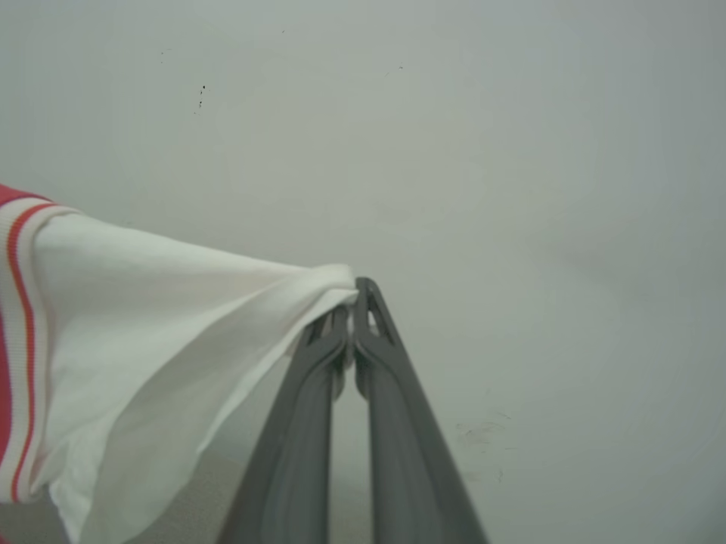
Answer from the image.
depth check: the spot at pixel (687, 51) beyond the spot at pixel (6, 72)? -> no
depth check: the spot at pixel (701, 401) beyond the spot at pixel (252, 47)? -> yes
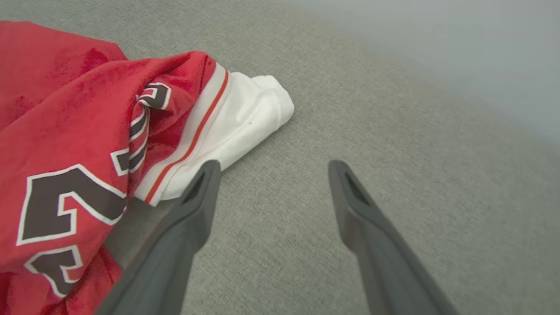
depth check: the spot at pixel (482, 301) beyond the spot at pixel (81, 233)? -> yes
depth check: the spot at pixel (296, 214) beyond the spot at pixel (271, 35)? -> no
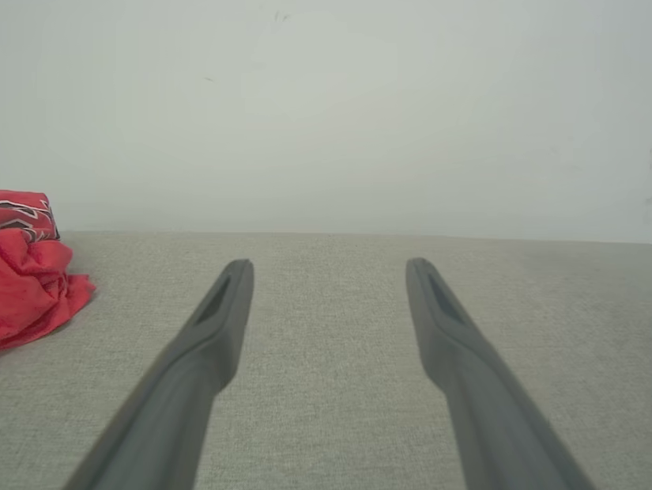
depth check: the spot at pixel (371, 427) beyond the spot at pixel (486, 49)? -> no
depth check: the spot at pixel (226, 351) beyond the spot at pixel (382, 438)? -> no
